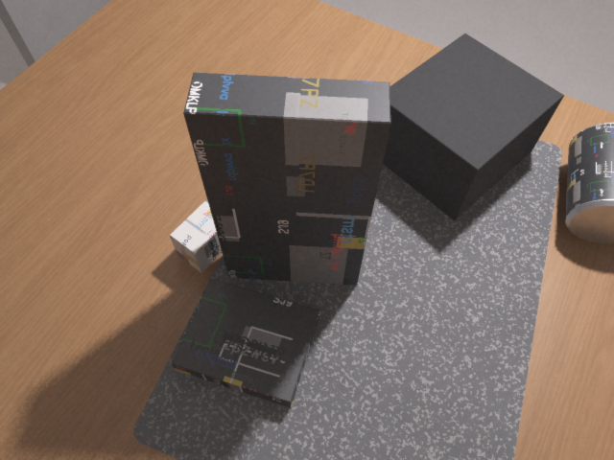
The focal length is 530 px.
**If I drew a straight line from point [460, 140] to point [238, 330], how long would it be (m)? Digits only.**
0.281

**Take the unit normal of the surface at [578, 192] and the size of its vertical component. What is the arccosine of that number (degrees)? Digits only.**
67

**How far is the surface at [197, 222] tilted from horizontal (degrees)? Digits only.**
0

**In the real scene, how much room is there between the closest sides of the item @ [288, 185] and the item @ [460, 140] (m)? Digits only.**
0.107

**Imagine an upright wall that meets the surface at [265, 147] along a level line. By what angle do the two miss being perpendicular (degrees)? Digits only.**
90

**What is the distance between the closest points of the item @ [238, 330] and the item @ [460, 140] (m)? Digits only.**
0.185

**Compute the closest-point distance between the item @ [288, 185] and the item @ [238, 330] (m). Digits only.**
0.014

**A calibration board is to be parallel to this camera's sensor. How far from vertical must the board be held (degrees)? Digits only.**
59

